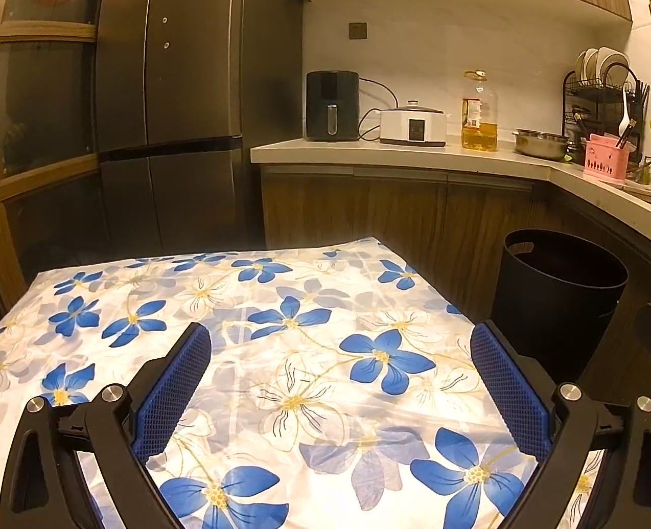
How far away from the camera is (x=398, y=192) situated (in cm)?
94.1

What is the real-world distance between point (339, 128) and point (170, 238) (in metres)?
0.775

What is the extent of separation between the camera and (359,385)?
292 millimetres

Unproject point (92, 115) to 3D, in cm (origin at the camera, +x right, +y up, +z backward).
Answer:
(-103.6, 61.9, -98.9)

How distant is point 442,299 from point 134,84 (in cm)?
117.1

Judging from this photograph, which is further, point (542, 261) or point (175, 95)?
point (175, 95)

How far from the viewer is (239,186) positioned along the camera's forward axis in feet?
3.122

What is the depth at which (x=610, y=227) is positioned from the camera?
1.581 feet

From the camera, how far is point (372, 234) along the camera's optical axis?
1.017 metres

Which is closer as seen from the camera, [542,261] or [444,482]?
[444,482]

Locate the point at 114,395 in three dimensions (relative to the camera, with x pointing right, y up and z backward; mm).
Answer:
(-57, -37, -66)

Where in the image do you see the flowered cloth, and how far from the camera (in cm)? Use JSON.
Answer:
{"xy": [261, 366], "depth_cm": 31.2}

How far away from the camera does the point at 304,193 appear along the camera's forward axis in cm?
101.7

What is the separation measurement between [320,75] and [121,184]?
0.912 meters

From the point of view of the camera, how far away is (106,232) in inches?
46.81

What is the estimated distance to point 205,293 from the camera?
0.438m

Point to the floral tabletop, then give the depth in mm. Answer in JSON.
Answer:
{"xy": [292, 366], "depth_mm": 314}

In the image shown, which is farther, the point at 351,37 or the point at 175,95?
the point at 351,37

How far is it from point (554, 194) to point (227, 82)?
1055 mm
